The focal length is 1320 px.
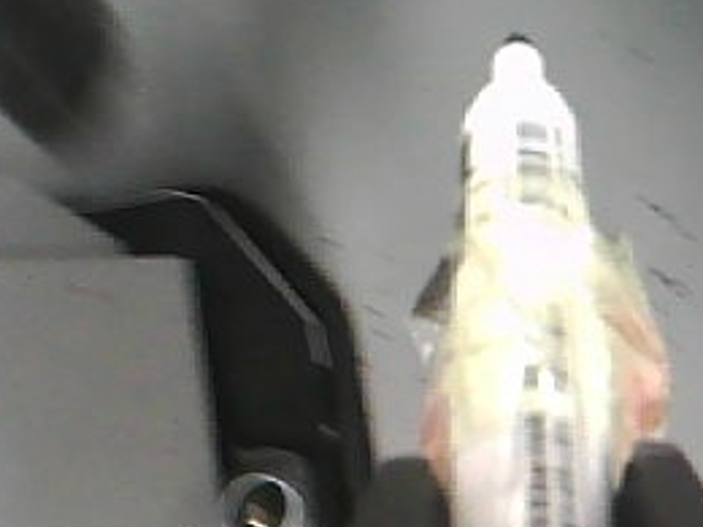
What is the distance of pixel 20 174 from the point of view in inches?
45.97

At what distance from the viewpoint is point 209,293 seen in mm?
1050

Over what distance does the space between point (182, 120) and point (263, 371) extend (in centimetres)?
25.1

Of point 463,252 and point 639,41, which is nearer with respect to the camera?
point 463,252

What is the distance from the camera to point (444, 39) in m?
1.13

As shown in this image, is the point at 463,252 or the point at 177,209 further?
the point at 177,209

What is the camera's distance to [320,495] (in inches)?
38.20

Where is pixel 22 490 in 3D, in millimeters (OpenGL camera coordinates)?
(-164, -114, -713)

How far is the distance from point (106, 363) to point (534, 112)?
69.6 cm

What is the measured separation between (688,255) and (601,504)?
0.99 metres

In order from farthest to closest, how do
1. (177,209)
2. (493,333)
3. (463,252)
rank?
(177,209)
(463,252)
(493,333)

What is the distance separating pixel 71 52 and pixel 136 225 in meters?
0.96

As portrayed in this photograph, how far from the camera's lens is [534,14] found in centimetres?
112.3

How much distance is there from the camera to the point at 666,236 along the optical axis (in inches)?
42.19

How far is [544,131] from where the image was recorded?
0.16m

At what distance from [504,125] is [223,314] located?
2.948 feet

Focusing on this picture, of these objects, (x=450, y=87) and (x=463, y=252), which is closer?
(x=463, y=252)

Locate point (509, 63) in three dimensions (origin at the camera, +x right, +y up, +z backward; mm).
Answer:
(20, 26, -167)

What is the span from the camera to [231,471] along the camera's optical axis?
0.96m

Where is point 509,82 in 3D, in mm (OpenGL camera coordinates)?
(19, 23, -163)

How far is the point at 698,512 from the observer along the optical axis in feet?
0.33

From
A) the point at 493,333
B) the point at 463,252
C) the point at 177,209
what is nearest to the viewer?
the point at 493,333

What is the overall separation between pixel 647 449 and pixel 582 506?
0.01 meters
